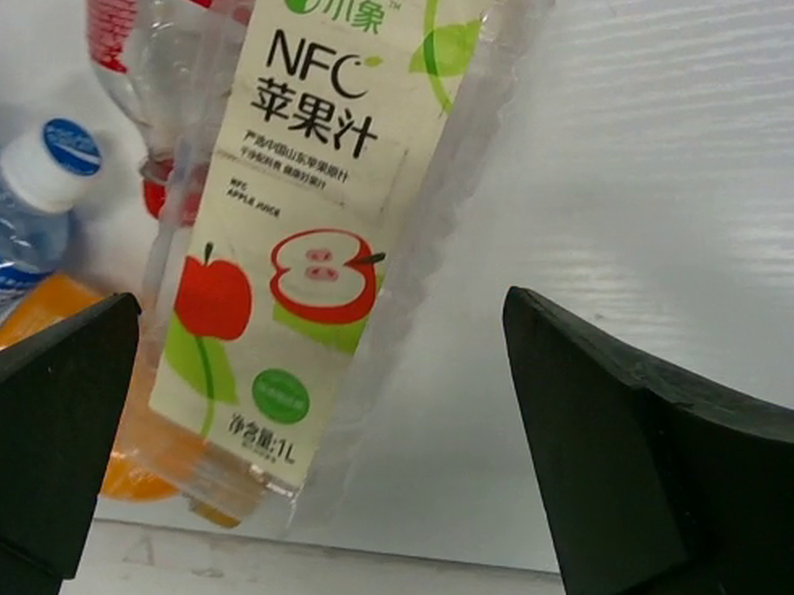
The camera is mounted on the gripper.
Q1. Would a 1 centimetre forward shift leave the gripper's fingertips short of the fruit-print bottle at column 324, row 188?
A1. yes

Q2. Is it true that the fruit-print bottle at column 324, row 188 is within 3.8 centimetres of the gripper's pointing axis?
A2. yes

